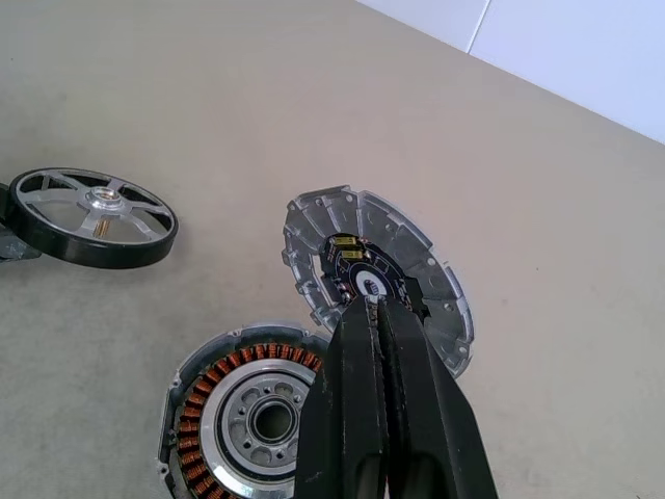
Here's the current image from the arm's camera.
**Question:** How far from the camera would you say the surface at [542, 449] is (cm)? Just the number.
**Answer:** 21.0

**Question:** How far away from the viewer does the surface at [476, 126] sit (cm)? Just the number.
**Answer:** 45.4

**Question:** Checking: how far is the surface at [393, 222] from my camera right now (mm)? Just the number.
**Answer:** 109

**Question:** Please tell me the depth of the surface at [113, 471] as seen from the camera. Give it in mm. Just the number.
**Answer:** 166

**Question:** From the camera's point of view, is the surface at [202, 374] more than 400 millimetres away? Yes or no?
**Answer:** No.

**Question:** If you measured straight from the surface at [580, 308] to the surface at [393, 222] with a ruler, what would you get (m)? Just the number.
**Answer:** 0.244

